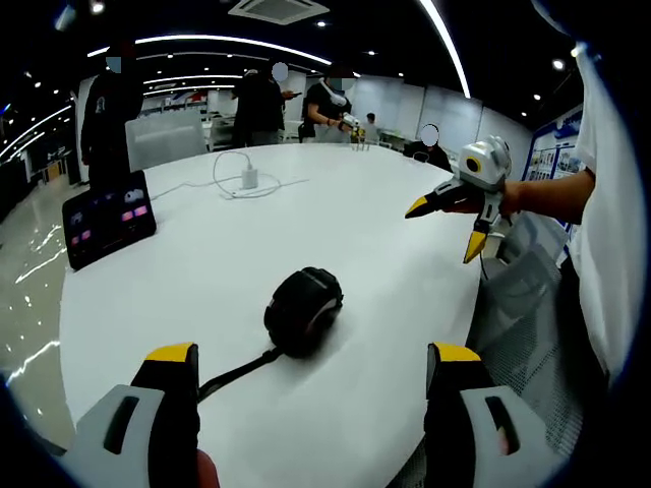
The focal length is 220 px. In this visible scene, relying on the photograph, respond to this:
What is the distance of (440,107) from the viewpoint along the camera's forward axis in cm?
406.5

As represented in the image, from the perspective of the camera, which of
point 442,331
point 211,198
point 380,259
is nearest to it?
point 442,331

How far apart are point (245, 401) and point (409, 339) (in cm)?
21.6

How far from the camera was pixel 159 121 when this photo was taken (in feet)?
2.334

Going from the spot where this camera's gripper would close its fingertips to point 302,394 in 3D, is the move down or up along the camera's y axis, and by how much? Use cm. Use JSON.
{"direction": "down", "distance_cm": 9.5}

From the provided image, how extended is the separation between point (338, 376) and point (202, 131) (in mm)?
1256

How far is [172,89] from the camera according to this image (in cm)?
375.8

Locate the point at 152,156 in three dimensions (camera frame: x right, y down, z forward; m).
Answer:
(-0.824, -0.447, 0.751)

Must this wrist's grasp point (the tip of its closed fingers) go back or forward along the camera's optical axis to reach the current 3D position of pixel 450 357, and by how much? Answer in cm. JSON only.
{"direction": "back", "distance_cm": 3.6}

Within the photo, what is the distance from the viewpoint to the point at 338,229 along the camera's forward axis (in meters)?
0.458

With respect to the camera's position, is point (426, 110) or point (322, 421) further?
point (426, 110)

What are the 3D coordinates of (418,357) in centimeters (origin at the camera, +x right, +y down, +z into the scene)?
(12.8, 14.3, 23.1)

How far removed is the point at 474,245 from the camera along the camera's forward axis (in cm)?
23.2

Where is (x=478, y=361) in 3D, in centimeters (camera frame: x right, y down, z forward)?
(7.7, 5.5, 7.1)

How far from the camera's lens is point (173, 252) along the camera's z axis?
0.324 meters

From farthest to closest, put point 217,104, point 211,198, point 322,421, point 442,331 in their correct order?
point 217,104 → point 211,198 → point 442,331 → point 322,421

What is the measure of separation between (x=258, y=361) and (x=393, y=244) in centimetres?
34.8

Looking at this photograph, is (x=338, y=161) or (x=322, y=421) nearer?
(x=322, y=421)

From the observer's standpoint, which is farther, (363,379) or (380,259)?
(380,259)

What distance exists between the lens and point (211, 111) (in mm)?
4726

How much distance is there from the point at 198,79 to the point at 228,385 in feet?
22.885

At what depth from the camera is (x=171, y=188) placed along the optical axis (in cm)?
54.7

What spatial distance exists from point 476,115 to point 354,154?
16.796ft

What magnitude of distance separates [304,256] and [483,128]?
5.981m

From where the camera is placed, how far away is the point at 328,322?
0.751 ft

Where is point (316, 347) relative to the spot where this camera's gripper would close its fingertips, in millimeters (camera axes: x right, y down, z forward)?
(-6, 60, 119)

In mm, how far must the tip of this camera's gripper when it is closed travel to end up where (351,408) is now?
130
